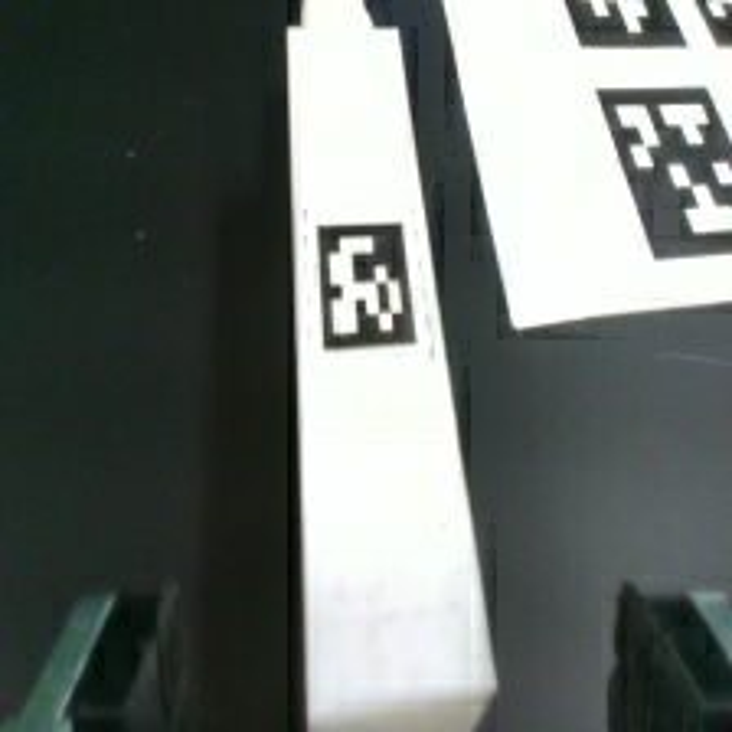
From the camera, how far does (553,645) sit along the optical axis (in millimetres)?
119

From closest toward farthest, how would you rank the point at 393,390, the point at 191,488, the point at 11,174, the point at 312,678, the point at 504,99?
1. the point at 312,678
2. the point at 393,390
3. the point at 191,488
4. the point at 11,174
5. the point at 504,99

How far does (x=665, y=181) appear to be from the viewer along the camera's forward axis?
17.8 cm

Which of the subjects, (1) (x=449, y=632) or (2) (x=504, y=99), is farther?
(2) (x=504, y=99)

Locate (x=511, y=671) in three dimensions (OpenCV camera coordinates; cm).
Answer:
(3.1, 3.9, 11.6)

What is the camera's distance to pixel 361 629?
85mm

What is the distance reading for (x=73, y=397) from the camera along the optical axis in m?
0.130

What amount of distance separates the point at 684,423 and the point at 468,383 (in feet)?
0.199

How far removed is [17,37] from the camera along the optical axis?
6.88 inches

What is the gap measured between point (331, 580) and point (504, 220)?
0.102m

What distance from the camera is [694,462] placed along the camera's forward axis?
0.140m

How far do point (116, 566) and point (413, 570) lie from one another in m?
0.070

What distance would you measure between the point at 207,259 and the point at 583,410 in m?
0.108

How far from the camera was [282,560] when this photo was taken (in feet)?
0.395

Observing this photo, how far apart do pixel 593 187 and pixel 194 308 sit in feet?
0.424

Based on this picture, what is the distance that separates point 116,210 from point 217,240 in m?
0.030

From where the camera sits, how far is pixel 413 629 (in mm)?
86

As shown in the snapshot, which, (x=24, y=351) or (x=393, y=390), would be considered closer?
(x=393, y=390)

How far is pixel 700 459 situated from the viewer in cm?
14.1

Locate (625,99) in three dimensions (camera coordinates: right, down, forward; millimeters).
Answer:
(94, -54, 192)

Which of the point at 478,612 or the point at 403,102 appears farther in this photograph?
the point at 403,102

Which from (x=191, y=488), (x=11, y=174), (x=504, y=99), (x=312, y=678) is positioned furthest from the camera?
(x=504, y=99)

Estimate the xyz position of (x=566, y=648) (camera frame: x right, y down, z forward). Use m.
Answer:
(0.045, 0.037, 0.119)
